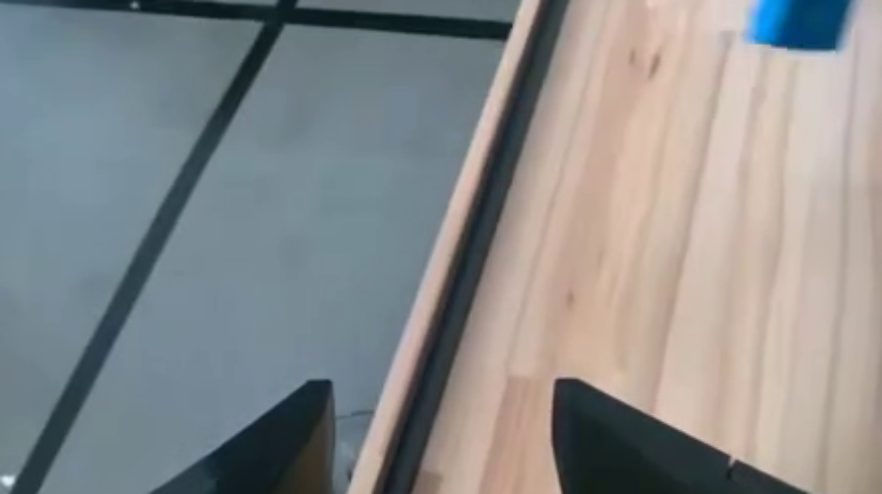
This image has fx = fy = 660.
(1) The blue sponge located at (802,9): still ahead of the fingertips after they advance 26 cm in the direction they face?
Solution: no
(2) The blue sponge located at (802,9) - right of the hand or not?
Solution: yes
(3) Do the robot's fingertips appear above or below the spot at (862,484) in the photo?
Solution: above
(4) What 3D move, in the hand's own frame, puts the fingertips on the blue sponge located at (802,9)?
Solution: 12.5 cm to the right, then 7.3 cm up, then 13.6 cm forward
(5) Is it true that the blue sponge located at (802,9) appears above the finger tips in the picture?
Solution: yes
